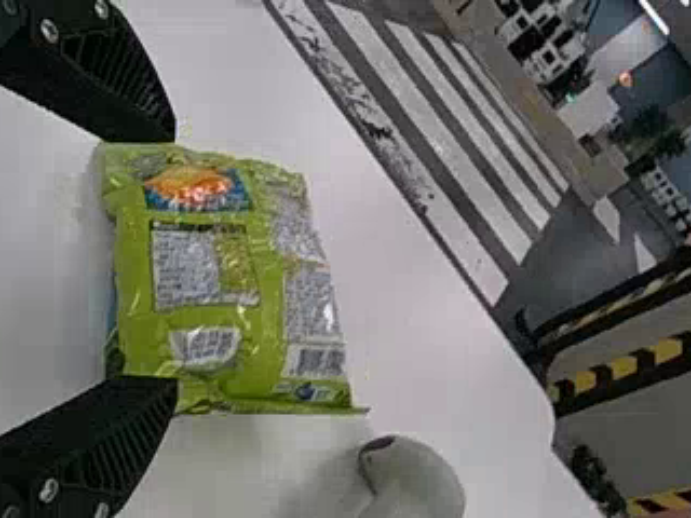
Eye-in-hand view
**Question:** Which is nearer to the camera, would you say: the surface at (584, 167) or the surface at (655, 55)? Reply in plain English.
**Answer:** Closer: the surface at (584, 167)

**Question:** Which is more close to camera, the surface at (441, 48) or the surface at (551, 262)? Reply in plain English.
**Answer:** It looks like the surface at (551, 262) is nearer.

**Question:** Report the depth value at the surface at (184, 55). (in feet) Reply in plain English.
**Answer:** Depth: 1.6 ft.

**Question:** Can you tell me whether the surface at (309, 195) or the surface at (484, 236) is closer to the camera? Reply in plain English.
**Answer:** That would be the surface at (309, 195).

